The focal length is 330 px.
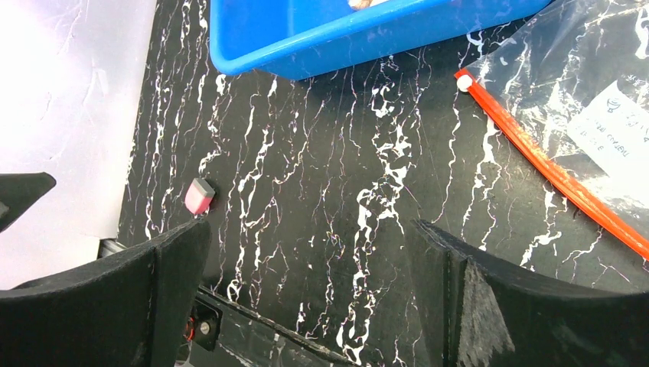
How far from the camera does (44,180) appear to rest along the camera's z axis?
31.9 cm

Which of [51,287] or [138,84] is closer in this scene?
[51,287]

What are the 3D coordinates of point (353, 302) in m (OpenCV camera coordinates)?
(0.036, 0.145, 0.416)

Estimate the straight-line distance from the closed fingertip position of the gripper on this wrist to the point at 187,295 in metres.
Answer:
0.056

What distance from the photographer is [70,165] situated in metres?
0.659

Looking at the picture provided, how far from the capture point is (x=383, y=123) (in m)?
0.413

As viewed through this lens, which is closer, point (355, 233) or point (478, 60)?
point (478, 60)

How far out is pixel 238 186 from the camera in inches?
21.13

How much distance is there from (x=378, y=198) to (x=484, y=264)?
319 mm

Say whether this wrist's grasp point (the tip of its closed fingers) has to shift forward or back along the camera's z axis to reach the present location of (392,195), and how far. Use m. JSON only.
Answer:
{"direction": "forward", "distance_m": 0.250}

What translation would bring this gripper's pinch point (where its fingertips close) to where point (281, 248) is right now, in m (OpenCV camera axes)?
(-0.055, 0.073, 0.333)

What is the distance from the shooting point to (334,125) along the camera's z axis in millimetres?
451

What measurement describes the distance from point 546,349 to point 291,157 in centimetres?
44.0

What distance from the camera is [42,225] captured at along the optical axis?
64.0 cm

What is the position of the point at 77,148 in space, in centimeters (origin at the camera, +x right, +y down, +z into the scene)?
(-50.1, -7.7, 66.5)

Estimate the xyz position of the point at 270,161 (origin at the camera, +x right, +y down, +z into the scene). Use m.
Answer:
(-0.083, -0.038, 0.506)

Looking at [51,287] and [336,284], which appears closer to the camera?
[51,287]

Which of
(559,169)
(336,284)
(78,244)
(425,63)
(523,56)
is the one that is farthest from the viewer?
(78,244)

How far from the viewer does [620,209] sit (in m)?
0.284

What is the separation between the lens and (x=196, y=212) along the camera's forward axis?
0.561 m

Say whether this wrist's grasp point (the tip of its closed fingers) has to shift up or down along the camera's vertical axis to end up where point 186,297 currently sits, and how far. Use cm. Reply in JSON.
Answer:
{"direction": "down", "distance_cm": 2.4}

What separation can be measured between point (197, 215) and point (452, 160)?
0.435m

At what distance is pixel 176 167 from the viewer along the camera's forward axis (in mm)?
629

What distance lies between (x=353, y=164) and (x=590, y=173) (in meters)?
0.244

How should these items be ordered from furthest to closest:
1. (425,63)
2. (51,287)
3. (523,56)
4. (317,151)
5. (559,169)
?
1. (317,151)
2. (425,63)
3. (523,56)
4. (559,169)
5. (51,287)

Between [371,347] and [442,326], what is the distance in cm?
32.9

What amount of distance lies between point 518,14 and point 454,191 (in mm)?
189
